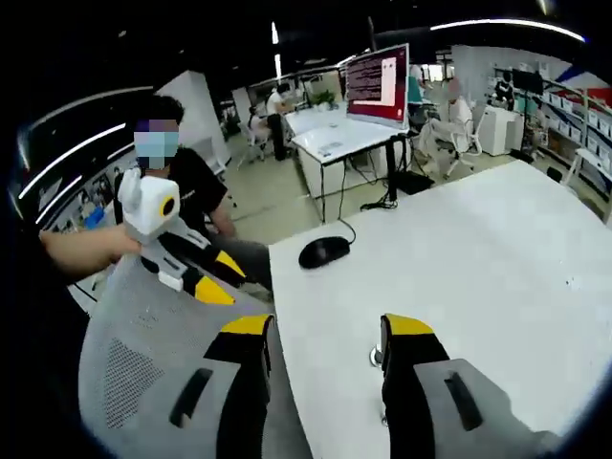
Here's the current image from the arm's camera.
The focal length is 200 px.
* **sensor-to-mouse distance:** 42 cm
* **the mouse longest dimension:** 11 cm
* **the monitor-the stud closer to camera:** the stud
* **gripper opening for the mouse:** 6 cm
